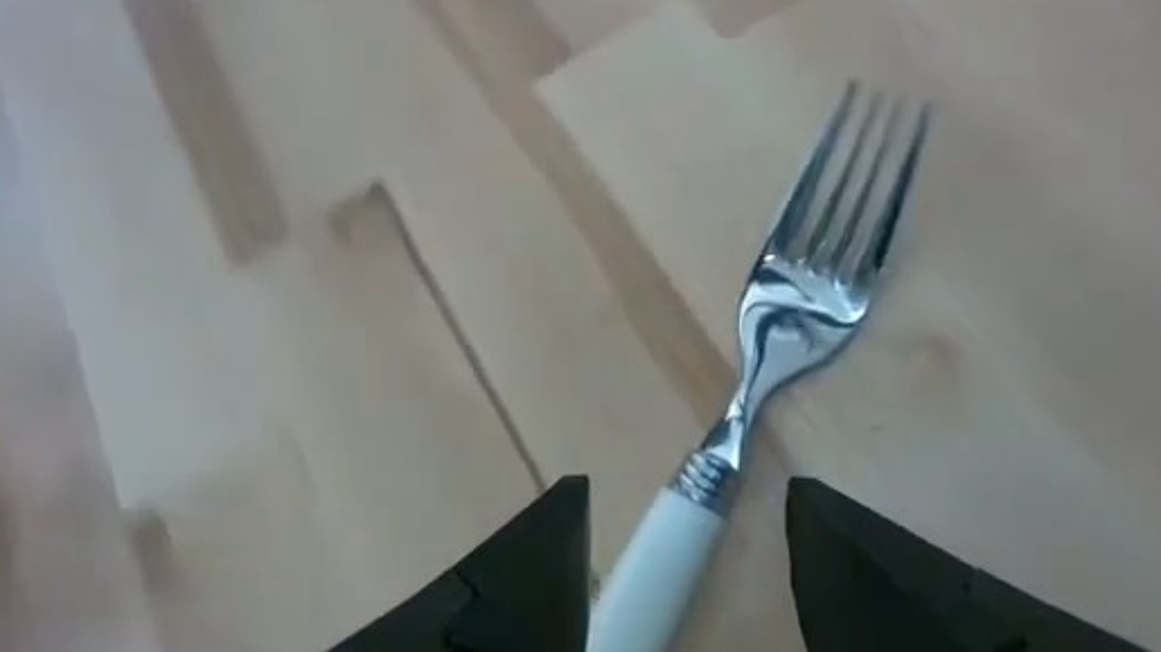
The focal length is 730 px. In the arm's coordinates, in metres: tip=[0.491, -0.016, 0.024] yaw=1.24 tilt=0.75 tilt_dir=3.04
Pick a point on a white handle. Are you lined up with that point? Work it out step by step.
White handle: pixel (645, 596)
Going straight down, the gripper lands at: (709, 534)
Error right in the image: about -0.011 m
Error up in the image: about -0.010 m
Image right, in the arm's axes = (cos(yaw), sin(yaw)) = (cos(1.24), sin(1.24)) = (0.325, 0.946)
Image up, in the arm's axes = (-sin(yaw), cos(yaw)) = (-0.946, 0.325)
Move = error right * image right + error up * image up = -0.011 * (0.325, 0.946) + (-0.010) * (-0.946, 0.325) = (0.006, -0.014) m
Target = tip + move = (0.491, -0.016) + (0.006, -0.014) = (0.497, -0.030) m
Distance to move = sqrt(0.006^2 + (-0.014)^2) = 0.015 m
Lined up (within 0.02 m)? 0.015 < 0.02, so yes
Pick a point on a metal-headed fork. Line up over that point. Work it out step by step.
Metal-headed fork: pixel (805, 301)
Going straight down, the gripper lands at: (709, 534)
Error right in the image: about 0.021 m
Error up in the image: about 0.045 m
Image right, in the arm's axes = (cos(yaw), sin(yaw)) = (cos(1.24), sin(1.24)) = (0.325, 0.946)
Image up, in the arm's axes = (-sin(yaw), cos(yaw)) = (-0.946, 0.325)
Move = error right * image right + error up * image up = 0.021 * (0.325, 0.946) + 0.045 * (-0.946, 0.325) = (-0.036, 0.034) m
Target = tip + move = (0.491, -0.016) + (-0.036, 0.034) = (0.455, 0.018) m
Distance to move = sqrt((-0.036)^2 + 0.034^2) = 0.050 m
Lined up before moving (within 0.02 m)? 0.050 >= 0.02, so no
